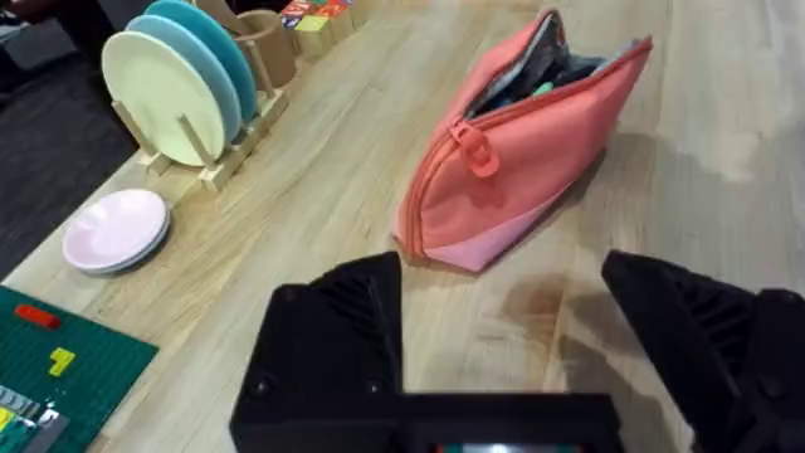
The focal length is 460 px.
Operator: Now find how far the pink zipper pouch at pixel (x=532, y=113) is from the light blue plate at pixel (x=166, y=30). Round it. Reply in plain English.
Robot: The actual distance between the light blue plate at pixel (x=166, y=30) and the pink zipper pouch at pixel (x=532, y=113) is close to 11 inches.
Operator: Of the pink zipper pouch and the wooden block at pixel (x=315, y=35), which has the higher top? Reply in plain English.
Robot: Of the pink zipper pouch and the wooden block at pixel (x=315, y=35), the pink zipper pouch is taller.
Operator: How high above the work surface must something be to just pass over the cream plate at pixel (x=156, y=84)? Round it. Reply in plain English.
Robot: Measured up from the work surface, the highest point of the cream plate at pixel (x=156, y=84) is at 5 inches.
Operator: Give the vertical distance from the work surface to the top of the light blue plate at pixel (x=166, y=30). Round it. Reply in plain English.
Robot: The top of the light blue plate at pixel (x=166, y=30) is 5 inches above the work surface.
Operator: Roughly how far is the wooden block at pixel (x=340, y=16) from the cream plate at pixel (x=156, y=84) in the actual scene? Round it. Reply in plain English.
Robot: From the wooden block at pixel (x=340, y=16) to the cream plate at pixel (x=156, y=84) it is 9 inches.
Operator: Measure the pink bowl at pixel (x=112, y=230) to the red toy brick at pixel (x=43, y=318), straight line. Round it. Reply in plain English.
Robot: The 3D distance between the pink bowl at pixel (x=112, y=230) and the red toy brick at pixel (x=43, y=318) comes to 3 inches.
